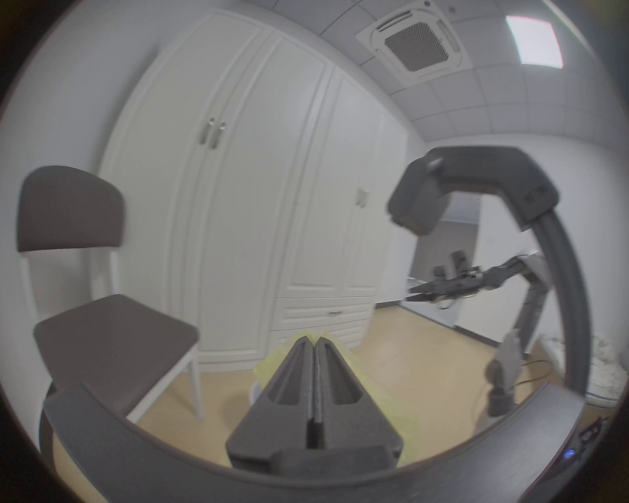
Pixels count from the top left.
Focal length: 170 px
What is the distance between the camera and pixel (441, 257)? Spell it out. two hundred nine inches
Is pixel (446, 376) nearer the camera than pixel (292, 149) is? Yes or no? no
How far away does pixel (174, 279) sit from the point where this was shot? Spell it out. twenty inches
